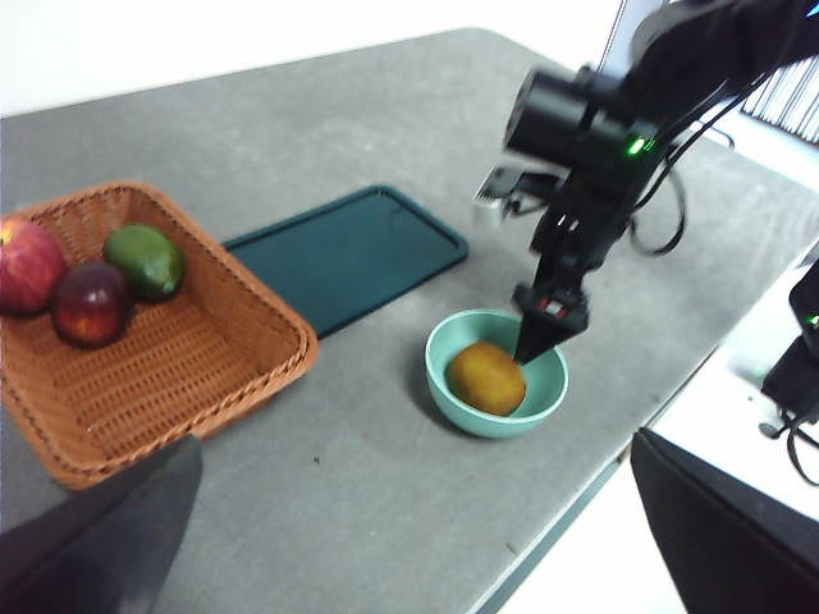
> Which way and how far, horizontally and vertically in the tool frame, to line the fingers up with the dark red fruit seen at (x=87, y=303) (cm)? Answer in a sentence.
The sideways and vertical offset from the gripper's axis to the dark red fruit seen at (x=87, y=303) is 25.6 cm left and 8.4 cm down.
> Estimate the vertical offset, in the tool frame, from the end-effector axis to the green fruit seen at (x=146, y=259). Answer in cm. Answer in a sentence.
The gripper's vertical error to the green fruit seen at (x=146, y=259), expressed in its own frame, is 6.4 cm down.
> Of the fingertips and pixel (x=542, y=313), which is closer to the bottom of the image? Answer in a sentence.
The fingertips are nearer the bottom of the image than pixel (x=542, y=313).
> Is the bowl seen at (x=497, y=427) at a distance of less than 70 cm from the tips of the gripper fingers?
yep
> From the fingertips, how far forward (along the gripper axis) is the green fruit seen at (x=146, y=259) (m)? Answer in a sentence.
The forward offset of the green fruit seen at (x=146, y=259) from the gripper's fingertips along the approach axis is 0.373 m.
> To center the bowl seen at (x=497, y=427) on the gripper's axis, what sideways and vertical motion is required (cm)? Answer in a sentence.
To center the bowl seen at (x=497, y=427) on the tool axis, the gripper moves 6.1 cm right and 18.0 cm down.
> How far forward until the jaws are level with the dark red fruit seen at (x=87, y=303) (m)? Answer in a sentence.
Only counting the approach direction, the dark red fruit seen at (x=87, y=303) is forward of the fingertip plane by 0.317 m.
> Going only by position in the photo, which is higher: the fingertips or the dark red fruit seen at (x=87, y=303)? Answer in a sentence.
The dark red fruit seen at (x=87, y=303) is higher in the photo.
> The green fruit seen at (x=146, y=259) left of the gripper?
yep
